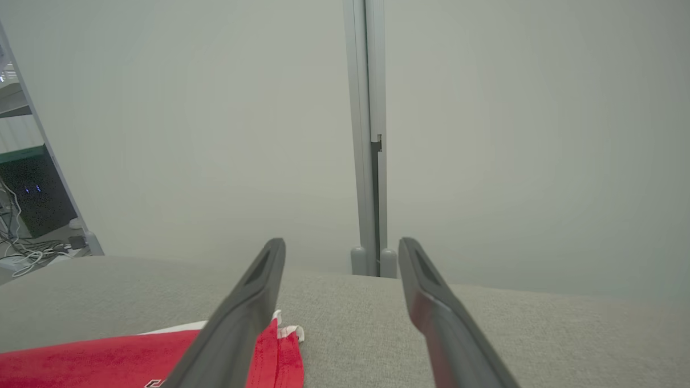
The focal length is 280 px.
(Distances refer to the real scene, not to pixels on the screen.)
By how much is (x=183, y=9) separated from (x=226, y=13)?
107 millimetres

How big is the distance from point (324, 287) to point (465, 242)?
0.400 m

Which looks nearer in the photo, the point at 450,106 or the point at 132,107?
the point at 450,106

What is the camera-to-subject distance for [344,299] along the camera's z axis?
1.031 feet

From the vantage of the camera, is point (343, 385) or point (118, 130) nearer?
point (343, 385)

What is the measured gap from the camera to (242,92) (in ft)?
2.108

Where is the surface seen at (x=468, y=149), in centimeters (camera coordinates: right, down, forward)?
(23.7, -8.5, 55.9)

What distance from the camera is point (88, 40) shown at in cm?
69.2

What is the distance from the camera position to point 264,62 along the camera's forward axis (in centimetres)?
61.0

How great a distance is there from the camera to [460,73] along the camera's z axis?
523 mm

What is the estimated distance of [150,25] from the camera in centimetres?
64.2

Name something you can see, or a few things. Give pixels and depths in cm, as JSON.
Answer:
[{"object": "dark box", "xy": [35, 195], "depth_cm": 150.7}]

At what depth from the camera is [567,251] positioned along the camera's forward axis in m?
0.567

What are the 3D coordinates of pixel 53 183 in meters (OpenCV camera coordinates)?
(-1.749, -0.071, 1.585)

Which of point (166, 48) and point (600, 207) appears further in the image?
point (166, 48)

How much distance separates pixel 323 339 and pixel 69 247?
71.22 inches

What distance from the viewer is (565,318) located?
0.269 meters

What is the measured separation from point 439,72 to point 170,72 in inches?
23.75
